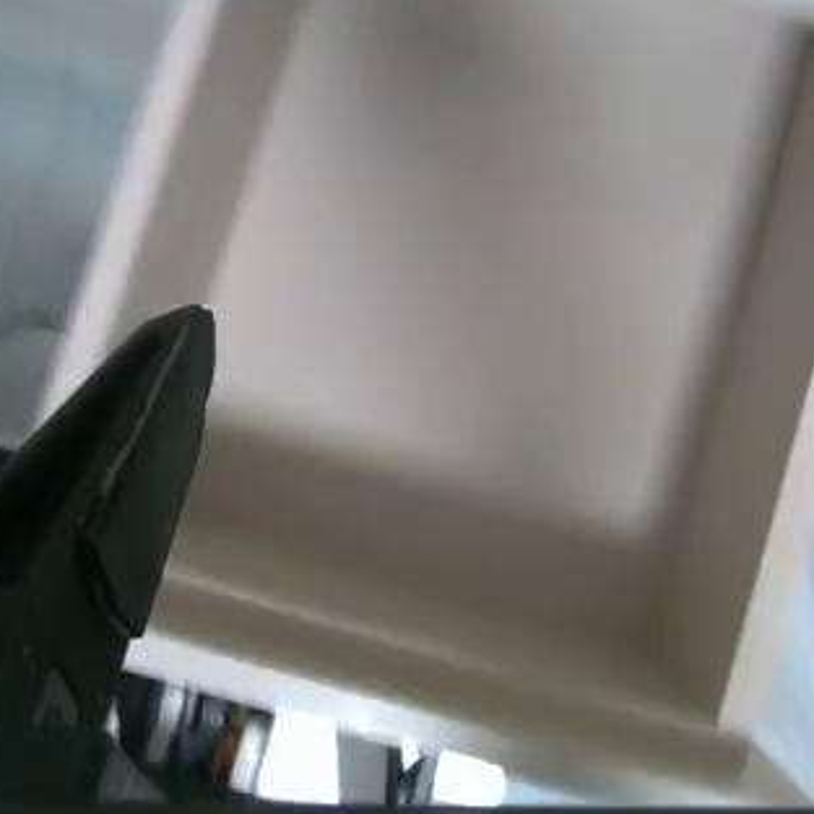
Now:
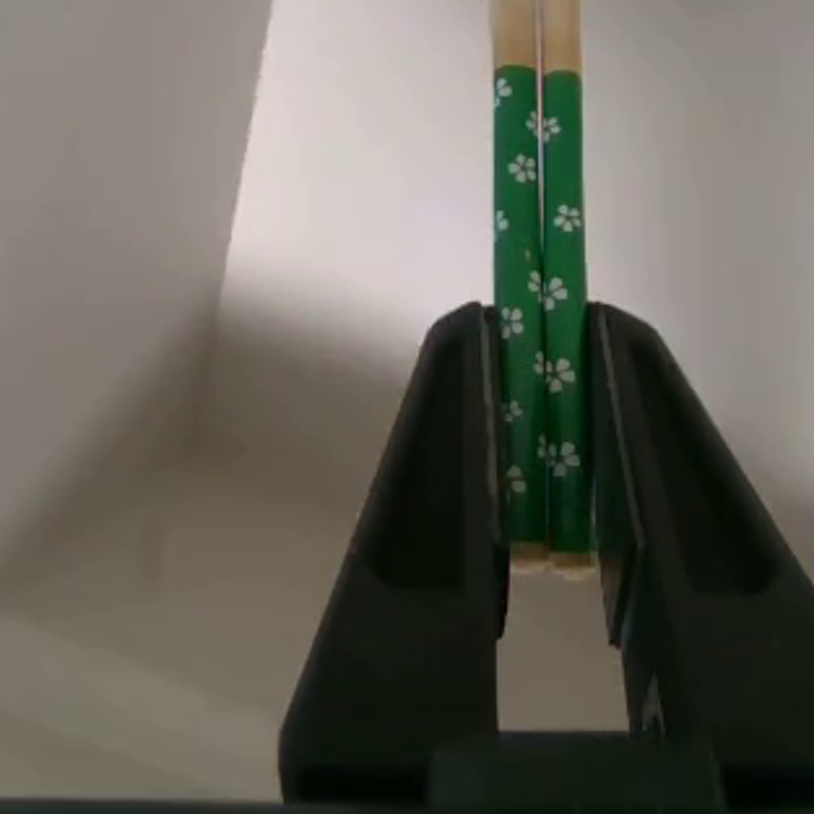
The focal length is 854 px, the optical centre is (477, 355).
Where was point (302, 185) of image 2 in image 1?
[247, 330]
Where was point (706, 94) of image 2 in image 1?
[472, 285]
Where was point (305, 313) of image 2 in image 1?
[241, 408]
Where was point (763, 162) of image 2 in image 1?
[502, 319]
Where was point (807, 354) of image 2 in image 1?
[533, 423]
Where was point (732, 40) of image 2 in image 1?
[483, 259]
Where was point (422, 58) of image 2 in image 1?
[324, 262]
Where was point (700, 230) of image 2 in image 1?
[473, 354]
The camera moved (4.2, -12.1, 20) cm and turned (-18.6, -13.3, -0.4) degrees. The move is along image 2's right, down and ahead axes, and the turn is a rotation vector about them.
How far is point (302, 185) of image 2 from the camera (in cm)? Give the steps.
Match in image 1: (247, 330)
Lens distortion: small
Corrected for the turn = (247, 330) rotated by (18.6, 13.3, 0.4) degrees = (445, 43)
Shift in x = 445 - 302 = 143 px
Pixels from centre = 445 - 477 = -32 px
Depth = (focal length * move right - pixels from centre * move ahead) / shift = (854 * 4.2 - (-32) * 20) / 143 = (3586.8 - (-640)) / 143 = 4226.8 / 143 = 29.6 cm
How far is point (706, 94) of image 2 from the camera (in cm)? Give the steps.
Match in image 1: (472, 285)
Lens distortion: small
Corrected for the turn = (472, 285) rotated by (18.6, 13.3, 0.4) degrees = (686, -19)
Shift in y = -19 - 94 = -113 px
Pixels from centre = -19 - 355 = -374 px
Depth = (focal length * move down - pixels from centre * move ahead) / shift = (854 * (-12.1) - (-374) * 20) / (-113) = (-10333.4 - (-7480)) / (-113) = -2853.4 / (-113) = 25.3 cm
